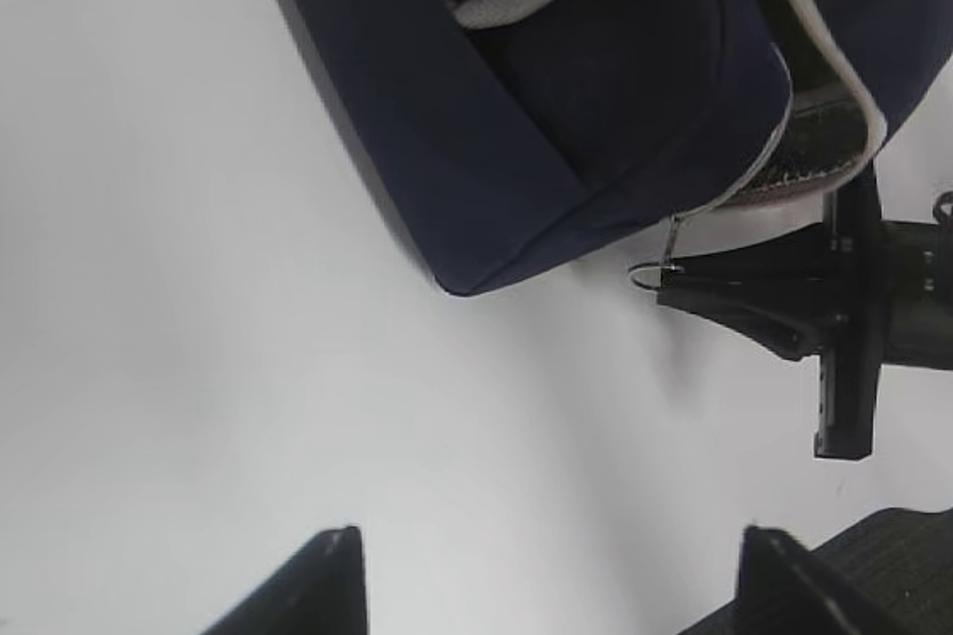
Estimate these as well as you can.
[request] How far the fingers are from the bag @ [558, 141], in m? Number only.
[reply] 0.212
